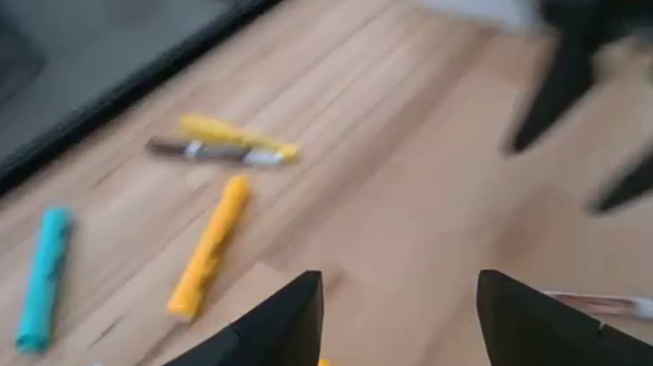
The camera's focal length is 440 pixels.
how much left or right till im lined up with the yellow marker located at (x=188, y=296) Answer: Left by 5.0 in
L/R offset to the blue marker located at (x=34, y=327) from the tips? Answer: Left by 9.1 in
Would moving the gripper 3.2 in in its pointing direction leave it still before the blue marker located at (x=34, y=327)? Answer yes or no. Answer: Yes
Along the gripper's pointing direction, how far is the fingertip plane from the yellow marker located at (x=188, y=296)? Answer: About 6.2 in
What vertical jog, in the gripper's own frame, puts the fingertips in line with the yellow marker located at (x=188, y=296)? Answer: Down by 3.6 in
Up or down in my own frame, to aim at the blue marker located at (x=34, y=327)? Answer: Down
